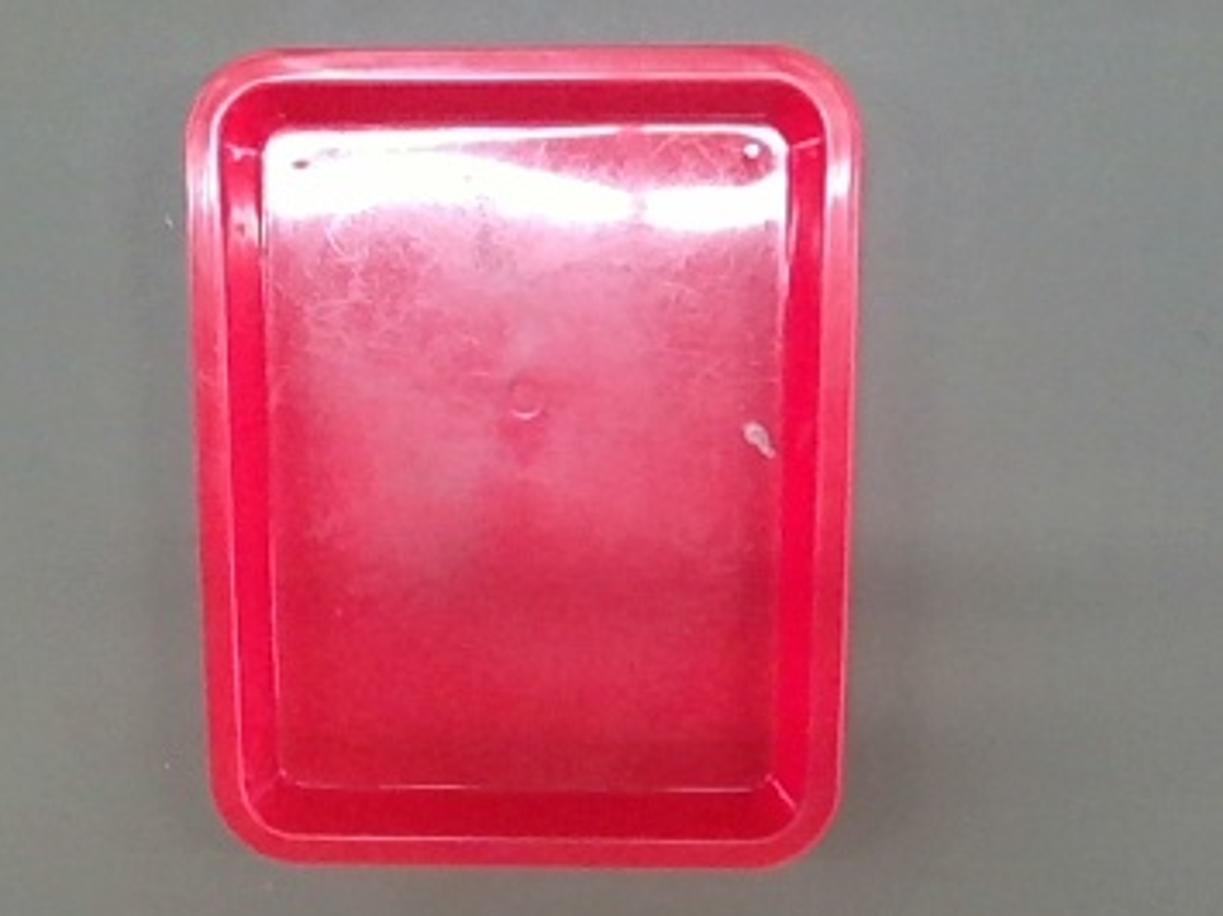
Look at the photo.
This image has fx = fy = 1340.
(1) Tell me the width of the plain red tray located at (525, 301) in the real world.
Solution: 26.3 centimetres
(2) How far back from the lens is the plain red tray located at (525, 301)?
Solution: 55.5 centimetres
